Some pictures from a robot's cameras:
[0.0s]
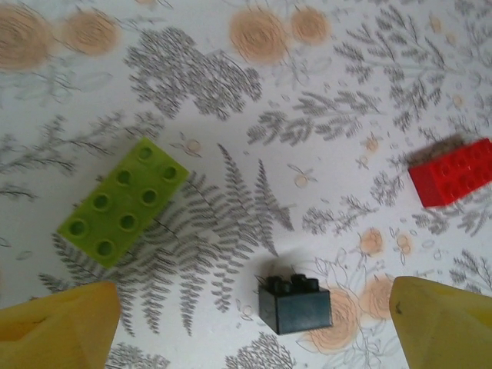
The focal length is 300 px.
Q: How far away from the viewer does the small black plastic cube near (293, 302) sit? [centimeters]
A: 15.5 cm
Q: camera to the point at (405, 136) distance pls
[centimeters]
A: 22.7 cm
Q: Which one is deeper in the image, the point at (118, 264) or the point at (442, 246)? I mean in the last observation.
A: the point at (442, 246)
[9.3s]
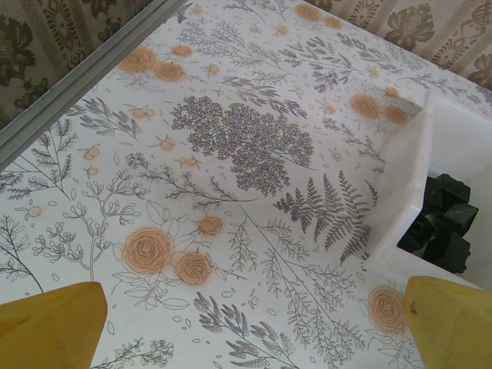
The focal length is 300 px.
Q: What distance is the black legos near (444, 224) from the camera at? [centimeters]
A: 28.8 cm
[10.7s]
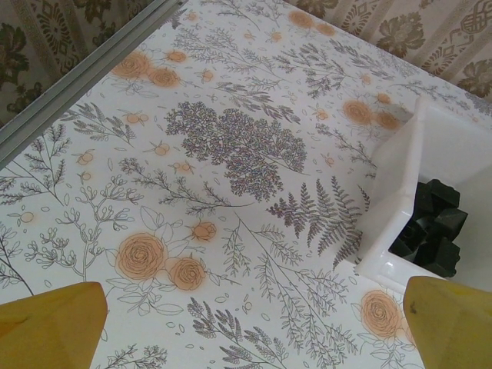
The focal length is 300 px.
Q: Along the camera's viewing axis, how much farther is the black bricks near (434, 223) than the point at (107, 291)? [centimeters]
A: 6.2 cm
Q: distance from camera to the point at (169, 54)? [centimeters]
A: 36.0 cm
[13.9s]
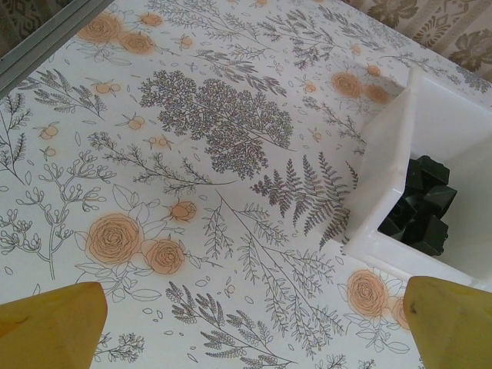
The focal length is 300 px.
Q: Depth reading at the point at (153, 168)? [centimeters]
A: 25.9 cm
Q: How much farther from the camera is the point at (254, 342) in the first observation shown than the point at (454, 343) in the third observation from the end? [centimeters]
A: 10.4 cm
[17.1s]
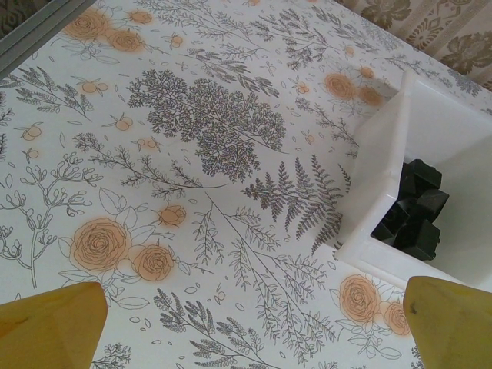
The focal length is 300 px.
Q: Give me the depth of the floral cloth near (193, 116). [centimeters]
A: 28.6 cm
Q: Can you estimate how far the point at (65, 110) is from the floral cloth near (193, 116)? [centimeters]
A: 10.8 cm
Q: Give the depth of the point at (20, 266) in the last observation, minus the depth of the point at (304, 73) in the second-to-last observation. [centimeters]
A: -15.1 cm
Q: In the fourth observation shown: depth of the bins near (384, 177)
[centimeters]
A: 23.2 cm
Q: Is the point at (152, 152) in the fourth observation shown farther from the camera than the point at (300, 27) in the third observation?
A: no
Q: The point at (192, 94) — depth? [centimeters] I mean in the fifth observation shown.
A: 29.5 cm
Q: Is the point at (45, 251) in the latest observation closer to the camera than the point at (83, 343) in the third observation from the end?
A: no
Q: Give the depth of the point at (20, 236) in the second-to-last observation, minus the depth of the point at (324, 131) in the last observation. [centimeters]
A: -11.1 cm
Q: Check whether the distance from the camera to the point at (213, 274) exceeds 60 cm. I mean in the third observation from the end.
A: no
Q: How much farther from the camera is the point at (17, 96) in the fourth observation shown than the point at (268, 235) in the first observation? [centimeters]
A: 6.6 cm
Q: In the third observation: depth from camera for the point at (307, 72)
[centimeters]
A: 39.8 cm
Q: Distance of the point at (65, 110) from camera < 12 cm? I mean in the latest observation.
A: no
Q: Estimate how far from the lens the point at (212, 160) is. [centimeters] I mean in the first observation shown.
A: 18.6 cm
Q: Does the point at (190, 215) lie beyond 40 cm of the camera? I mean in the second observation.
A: no
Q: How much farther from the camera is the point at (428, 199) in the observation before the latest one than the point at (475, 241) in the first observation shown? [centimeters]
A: 5.3 cm
